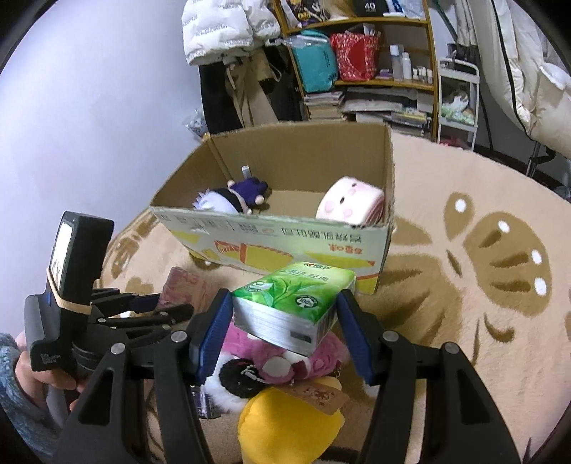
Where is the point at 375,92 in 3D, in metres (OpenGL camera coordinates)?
(0.439, 0.691, -0.827)

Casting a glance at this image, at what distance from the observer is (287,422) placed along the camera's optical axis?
12.0 cm

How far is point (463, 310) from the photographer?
15.8 centimetres

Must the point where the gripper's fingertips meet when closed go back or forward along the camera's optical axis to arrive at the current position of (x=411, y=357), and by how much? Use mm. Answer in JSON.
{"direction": "back", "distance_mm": 71}

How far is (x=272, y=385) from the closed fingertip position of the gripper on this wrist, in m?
0.073

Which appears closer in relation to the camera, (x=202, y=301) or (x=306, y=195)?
(x=202, y=301)

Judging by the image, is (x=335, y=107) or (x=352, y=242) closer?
(x=352, y=242)

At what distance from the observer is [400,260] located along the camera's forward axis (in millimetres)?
217

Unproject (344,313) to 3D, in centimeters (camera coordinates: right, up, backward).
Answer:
(2.9, -3.7, -10.0)

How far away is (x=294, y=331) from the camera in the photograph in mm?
100

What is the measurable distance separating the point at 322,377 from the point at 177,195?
25.8cm

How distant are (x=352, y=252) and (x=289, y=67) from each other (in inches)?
49.80

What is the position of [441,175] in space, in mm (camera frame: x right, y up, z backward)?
(254, 100, -282)

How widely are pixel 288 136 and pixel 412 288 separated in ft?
0.723

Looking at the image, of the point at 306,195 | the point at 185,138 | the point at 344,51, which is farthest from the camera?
the point at 185,138

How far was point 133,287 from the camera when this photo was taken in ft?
0.960

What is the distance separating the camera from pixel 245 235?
0.586 ft

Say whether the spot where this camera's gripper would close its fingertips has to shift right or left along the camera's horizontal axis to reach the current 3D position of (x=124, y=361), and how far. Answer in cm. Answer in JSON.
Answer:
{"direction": "left", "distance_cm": 5.6}

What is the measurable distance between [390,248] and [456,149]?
1.031 feet

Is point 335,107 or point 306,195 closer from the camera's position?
point 306,195

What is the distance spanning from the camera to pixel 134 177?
992 millimetres

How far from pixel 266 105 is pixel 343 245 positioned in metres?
1.135

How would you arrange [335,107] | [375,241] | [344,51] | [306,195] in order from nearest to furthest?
[375,241]
[306,195]
[344,51]
[335,107]

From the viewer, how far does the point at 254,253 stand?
203mm

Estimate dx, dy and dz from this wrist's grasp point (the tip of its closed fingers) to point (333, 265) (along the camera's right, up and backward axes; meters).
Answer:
(0.039, 0.014, -0.046)

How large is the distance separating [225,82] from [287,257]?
3.609 feet

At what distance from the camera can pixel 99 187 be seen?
84.0 cm
